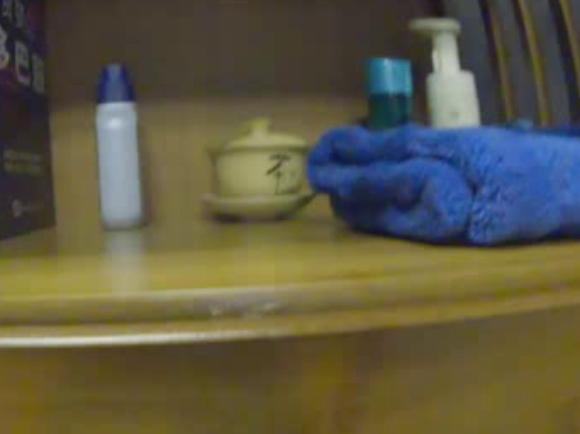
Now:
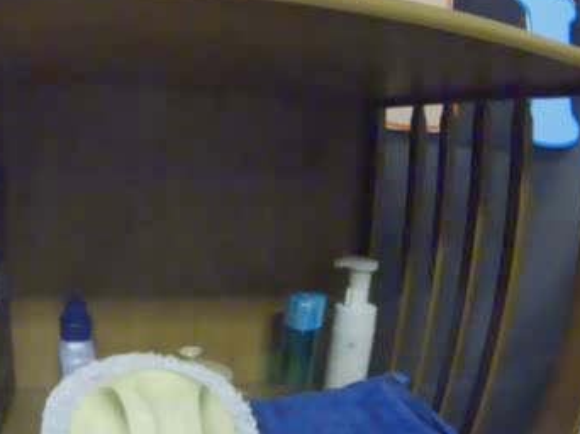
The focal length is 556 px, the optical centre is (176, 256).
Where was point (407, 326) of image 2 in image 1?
[516, 104]
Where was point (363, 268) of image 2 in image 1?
[445, 29]
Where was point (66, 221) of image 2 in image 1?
[111, 24]
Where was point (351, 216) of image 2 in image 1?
[422, 13]
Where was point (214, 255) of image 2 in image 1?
[278, 53]
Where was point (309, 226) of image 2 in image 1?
[379, 27]
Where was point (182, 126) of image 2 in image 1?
out of view
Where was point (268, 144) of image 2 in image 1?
out of view
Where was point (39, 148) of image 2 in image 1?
out of view
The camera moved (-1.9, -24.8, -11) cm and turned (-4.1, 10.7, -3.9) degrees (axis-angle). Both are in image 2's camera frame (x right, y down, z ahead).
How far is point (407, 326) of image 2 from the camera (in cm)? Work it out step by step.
Match in image 1: (516, 104)
Lens distortion: too large to triangulate
Estimated depth ~ 53.6 cm
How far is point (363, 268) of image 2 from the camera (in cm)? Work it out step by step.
Match in image 1: (445, 29)
Lens distortion: too large to triangulate
Estimated depth ~ 52.3 cm
